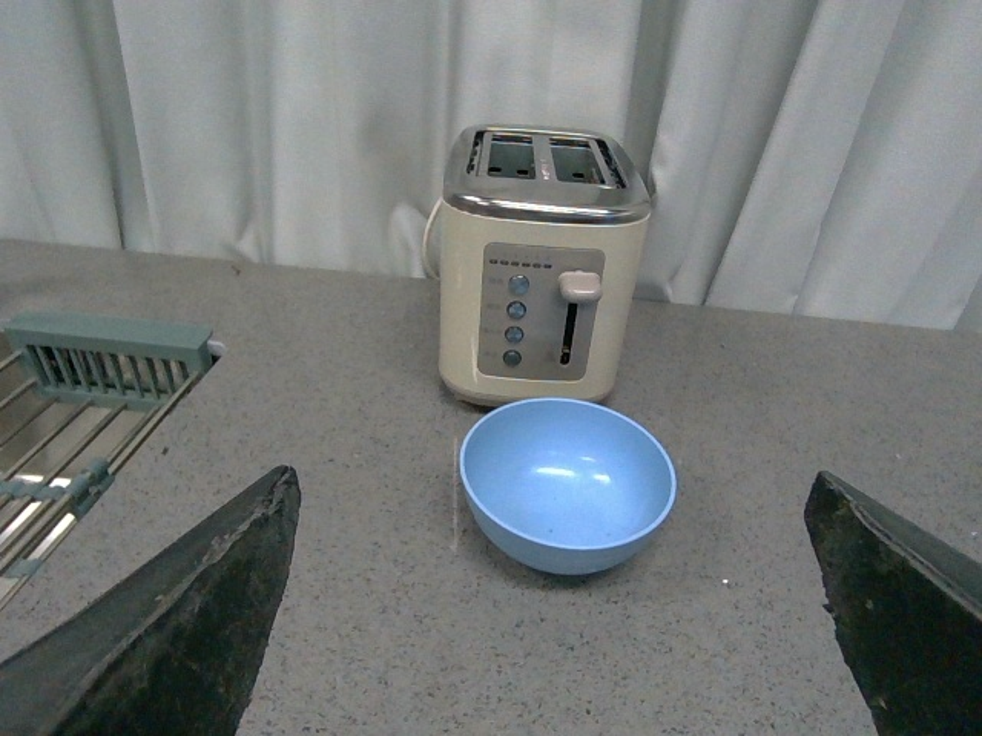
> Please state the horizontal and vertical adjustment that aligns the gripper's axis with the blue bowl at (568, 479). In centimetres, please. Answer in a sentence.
It's 4.6 cm right and 21.6 cm down in the gripper's frame.
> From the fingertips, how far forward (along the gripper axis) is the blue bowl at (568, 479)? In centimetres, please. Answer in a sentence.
The forward distance from the fingertips along the approach axis to the blue bowl at (568, 479) is 26.5 cm.
